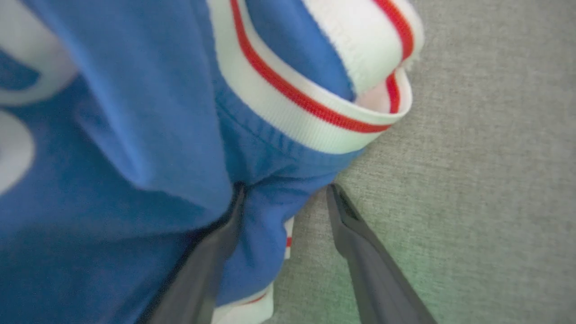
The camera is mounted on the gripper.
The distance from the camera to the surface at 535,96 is 9.5 centimetres.
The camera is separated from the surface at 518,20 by 10.2 centimetres.
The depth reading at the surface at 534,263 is 8.2 centimetres.
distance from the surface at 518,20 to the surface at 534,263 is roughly 11.5 centimetres
